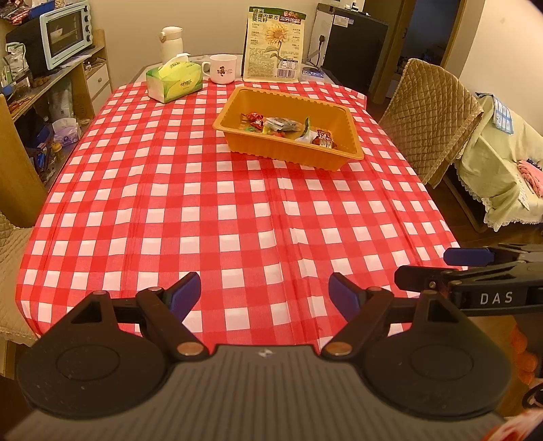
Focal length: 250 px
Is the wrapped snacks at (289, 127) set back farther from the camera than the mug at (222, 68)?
Nope

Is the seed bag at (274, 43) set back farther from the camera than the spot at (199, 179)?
Yep

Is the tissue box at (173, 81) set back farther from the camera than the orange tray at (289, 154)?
Yep

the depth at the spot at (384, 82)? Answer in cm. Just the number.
248.7

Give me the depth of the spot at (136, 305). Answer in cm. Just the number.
8.6

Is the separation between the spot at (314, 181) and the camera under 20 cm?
Nope

